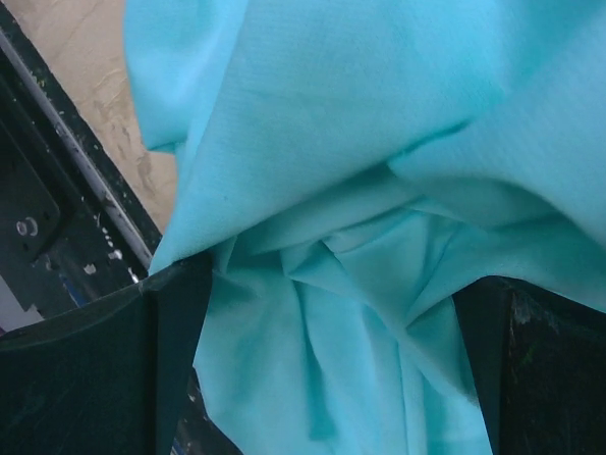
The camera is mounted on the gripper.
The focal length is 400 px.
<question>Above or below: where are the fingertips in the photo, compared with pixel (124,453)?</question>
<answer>Above.</answer>
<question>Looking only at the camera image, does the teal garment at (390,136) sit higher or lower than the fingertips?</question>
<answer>Higher.</answer>
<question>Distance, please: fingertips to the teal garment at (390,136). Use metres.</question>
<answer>Around 0.057 meters.</answer>
